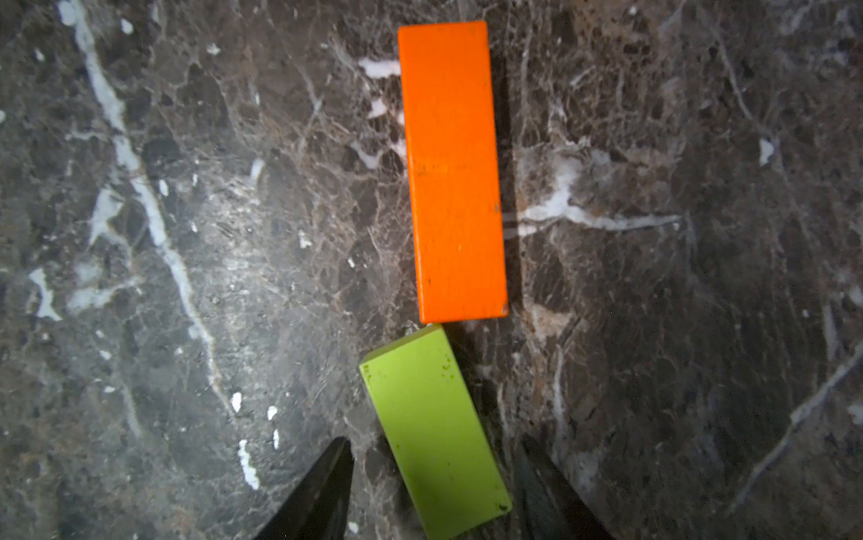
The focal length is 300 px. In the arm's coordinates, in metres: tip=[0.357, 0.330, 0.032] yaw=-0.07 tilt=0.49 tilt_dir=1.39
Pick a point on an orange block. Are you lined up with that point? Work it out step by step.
Orange block: pixel (442, 51)
Going straight down, the gripper lands at: (429, 446)
Error right in the picture ≈ 0.003 m
Error up in the picture ≈ 0.117 m
Picture right, in the arm's axes = (cos(yaw), sin(yaw)) = (cos(-0.07), sin(-0.07)) = (0.998, -0.070)
Picture up, in the arm's axes = (-sin(yaw), cos(yaw)) = (0.070, 0.998)
Move = error right · picture right + error up · picture up = 0.003 · (0.998, -0.070) + 0.117 · (0.070, 0.998) = (0.011, 0.117) m
Target = tip + move = (0.357, 0.330) + (0.011, 0.117) = (0.368, 0.447) m
Length of the move = √(0.011² + 0.117²) = 0.118 m
Lined up (within 0.02 m)? 0.118 ≥ 0.02, so no
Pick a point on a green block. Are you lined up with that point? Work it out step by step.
Green block: pixel (411, 375)
Going straight down, the gripper lands at: (429, 446)
Error right in the picture ≈ -0.006 m
Error up in the picture ≈ 0.022 m
Picture right, in the arm's axes = (cos(yaw), sin(yaw)) = (cos(-0.07), sin(-0.07)) = (0.998, -0.070)
Picture up, in the arm's axes = (-sin(yaw), cos(yaw)) = (0.070, 0.998)
Move = error right · picture right + error up · picture up = -0.006 · (0.998, -0.070) + 0.022 · (0.070, 0.998) = (-0.004, 0.022) m
Target = tip + move = (0.357, 0.330) + (-0.004, 0.022) = (0.353, 0.352) m
Length of the move = √((-0.004)² + 0.022²) = 0.022 m
Lined up (within 0.02 m)? 0.022 ≥ 0.02, so no
